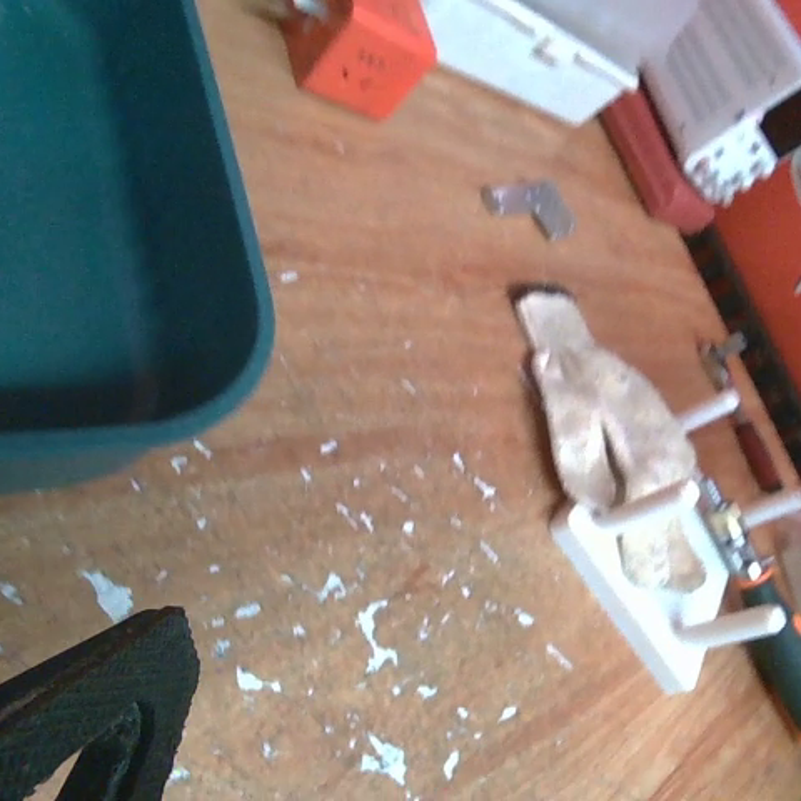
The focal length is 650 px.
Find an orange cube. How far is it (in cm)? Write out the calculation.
Position in the image: (359, 54)
Opposite edges: (291, 60), (434, 60)
Size in pixels = 434 - 291 = 143 px
Physical size ~ 8.0 cm
Depth = focal length * physical size / size in pixels = 650 * 8.0 / 143 = 36.4 cm
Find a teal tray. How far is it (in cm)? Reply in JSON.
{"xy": [114, 304], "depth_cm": 23.1}
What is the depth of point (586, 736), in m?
0.304
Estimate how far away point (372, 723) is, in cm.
23.5
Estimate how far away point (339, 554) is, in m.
0.256
